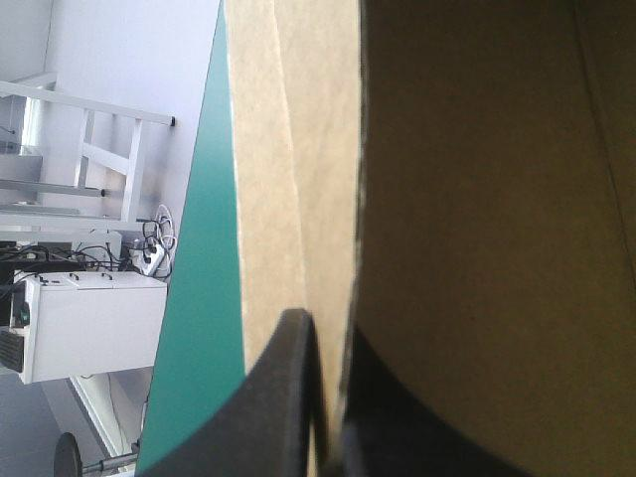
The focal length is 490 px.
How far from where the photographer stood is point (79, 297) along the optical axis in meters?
1.954

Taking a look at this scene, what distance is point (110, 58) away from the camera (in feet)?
9.014

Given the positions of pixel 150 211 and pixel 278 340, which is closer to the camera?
pixel 278 340

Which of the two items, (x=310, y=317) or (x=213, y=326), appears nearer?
(x=310, y=317)

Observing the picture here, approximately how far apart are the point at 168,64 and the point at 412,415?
2.379 m

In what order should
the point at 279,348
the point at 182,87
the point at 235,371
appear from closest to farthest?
the point at 279,348, the point at 235,371, the point at 182,87

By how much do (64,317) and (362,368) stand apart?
2.130 meters

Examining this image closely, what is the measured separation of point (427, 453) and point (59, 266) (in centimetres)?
251.5

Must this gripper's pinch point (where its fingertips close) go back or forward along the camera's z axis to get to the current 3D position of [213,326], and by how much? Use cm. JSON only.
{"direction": "forward", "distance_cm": 33.5}

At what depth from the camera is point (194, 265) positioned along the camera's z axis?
486mm

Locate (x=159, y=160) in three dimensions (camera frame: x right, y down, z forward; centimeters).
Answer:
(-71.2, -24.7, 227.1)

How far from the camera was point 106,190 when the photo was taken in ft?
8.725

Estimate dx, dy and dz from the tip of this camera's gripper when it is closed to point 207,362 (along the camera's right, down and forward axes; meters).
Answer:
(-0.101, 0.107, 0.339)

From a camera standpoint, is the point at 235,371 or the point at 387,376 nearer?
the point at 387,376

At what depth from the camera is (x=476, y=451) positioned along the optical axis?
6.3cm

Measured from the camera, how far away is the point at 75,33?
321.9 centimetres

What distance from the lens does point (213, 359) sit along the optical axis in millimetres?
452

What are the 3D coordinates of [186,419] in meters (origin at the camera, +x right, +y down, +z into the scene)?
(-0.124, 0.200, 0.480)

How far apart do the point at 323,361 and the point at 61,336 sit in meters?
2.147

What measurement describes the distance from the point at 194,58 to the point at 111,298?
1057 mm

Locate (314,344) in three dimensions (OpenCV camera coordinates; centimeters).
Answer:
(0.0, 2.8, 10.4)

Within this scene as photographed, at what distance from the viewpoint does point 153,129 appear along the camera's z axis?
232.1 centimetres

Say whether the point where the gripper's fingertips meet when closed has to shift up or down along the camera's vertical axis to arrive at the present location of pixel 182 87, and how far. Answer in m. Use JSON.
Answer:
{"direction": "up", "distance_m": 0.580}

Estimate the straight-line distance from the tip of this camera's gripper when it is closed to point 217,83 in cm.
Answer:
39.1

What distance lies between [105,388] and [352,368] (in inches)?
117.38

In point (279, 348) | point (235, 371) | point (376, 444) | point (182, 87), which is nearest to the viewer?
point (376, 444)

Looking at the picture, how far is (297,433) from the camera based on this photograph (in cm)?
6.8
